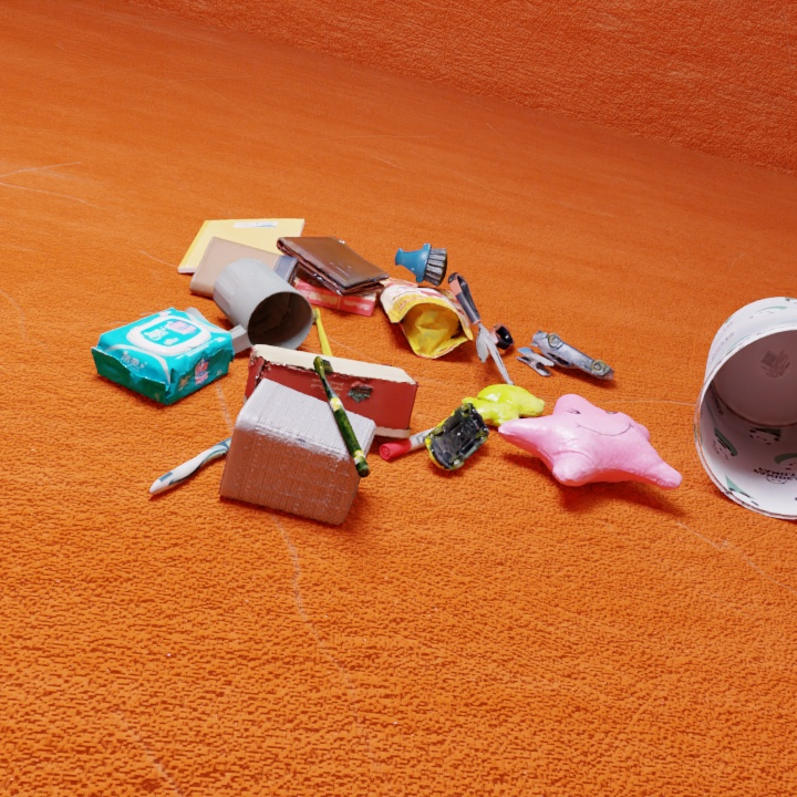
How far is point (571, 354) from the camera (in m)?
1.345
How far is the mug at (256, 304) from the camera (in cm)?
118.1
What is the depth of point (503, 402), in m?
1.176
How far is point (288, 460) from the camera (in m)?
0.881
